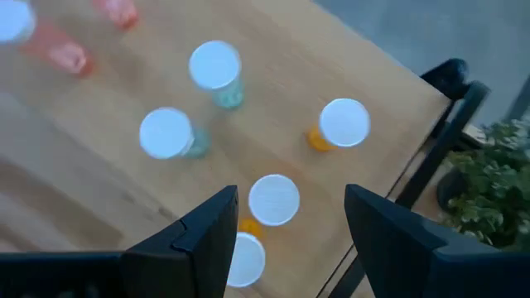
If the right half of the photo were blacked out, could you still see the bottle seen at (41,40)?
yes
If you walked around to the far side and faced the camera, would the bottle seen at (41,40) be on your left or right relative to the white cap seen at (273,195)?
right
